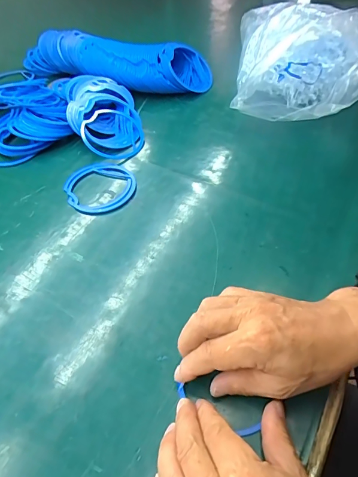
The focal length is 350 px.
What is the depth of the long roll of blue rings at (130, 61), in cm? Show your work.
Edge pixels: (26, 55), (213, 78)
Actual span ≈ 35.3 cm
Apparent span = √((213 − 26)² + (78 − 55)²) = 188 px
Distance from the camera = focal length × actual span ÷ apparent span = 350 × 35.3 ÷ 188 = 65.7 cm
